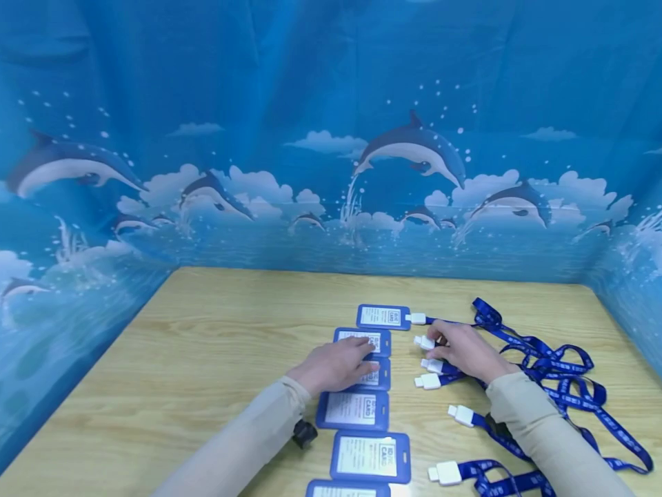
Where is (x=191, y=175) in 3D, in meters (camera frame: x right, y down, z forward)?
(-0.258, -0.150, 0.648)

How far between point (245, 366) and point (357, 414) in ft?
0.712

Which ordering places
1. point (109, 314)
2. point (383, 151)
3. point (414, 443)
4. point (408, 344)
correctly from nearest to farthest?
point (414, 443) → point (383, 151) → point (408, 344) → point (109, 314)

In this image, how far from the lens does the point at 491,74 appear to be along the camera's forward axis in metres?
0.443

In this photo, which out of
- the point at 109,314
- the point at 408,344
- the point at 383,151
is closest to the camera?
the point at 383,151

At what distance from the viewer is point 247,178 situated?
62.1cm

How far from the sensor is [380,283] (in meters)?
0.765

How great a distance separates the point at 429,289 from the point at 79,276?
67.6 centimetres

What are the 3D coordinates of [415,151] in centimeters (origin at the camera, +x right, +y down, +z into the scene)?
(14.3, -18.2, 54.1)

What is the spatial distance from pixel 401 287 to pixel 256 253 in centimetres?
34.6

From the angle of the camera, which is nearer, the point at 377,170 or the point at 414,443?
the point at 414,443

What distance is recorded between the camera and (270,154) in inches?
22.90

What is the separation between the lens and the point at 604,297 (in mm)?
661

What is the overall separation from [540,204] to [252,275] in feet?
2.115

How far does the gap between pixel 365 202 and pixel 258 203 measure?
20.7 centimetres

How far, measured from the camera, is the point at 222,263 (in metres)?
0.825

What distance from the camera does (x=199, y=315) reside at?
70.3cm

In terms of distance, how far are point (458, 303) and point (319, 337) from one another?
1.035ft

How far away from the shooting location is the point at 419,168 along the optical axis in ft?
1.836

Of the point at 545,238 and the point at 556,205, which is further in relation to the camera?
the point at 545,238

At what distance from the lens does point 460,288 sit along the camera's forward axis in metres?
0.744

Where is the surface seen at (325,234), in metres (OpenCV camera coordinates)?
(-0.011, -0.034, 0.701)

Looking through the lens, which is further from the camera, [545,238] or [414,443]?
[545,238]
